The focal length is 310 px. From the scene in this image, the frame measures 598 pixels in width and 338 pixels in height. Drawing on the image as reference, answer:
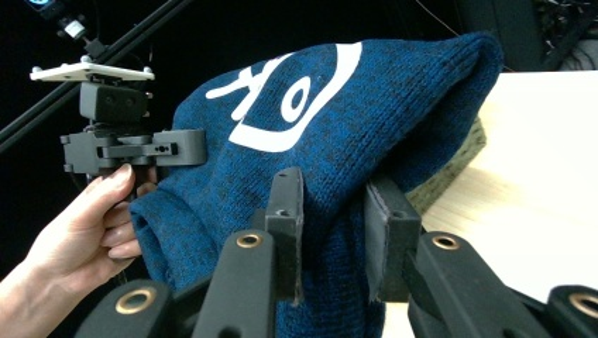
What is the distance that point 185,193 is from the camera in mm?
197

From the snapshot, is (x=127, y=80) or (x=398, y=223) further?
(x=127, y=80)

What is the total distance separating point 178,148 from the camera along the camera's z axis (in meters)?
0.208

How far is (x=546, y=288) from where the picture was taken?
0.232 metres

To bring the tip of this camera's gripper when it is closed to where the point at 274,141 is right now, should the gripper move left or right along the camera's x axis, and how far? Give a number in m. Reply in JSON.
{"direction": "left", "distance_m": 0.018}

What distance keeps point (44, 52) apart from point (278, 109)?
107.6 cm

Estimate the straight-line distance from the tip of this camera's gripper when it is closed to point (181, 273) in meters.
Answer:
0.094

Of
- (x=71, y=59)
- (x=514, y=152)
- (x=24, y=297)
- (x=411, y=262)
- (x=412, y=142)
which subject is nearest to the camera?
(x=411, y=262)

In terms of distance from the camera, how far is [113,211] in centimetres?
24.4

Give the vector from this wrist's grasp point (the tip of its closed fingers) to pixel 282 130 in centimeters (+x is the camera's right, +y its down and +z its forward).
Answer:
(-1.5, -2.2, 0.8)

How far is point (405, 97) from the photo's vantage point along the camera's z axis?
0.265 feet

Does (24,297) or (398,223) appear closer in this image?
(398,223)

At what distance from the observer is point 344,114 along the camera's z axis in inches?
3.62

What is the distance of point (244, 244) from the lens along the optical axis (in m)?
0.066

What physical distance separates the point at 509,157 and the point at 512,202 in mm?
62

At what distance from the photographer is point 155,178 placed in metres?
0.252

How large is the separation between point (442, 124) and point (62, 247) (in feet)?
0.910

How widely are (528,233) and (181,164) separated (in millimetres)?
292

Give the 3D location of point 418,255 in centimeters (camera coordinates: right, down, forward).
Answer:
(2.7, 1.9, 6.8)

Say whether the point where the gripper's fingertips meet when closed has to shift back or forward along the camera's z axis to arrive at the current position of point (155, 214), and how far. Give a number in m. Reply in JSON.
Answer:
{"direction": "forward", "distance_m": 0.074}

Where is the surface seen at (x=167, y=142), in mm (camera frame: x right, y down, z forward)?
(-88, -17, 206)

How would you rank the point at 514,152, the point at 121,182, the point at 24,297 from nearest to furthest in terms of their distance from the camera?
1. the point at 121,182
2. the point at 24,297
3. the point at 514,152

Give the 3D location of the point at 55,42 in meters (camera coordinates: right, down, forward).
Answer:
(-0.702, -0.365, 0.880)

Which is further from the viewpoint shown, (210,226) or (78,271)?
(78,271)

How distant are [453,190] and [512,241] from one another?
83 millimetres

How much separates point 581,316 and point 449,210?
0.981 ft

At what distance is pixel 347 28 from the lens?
4.265ft
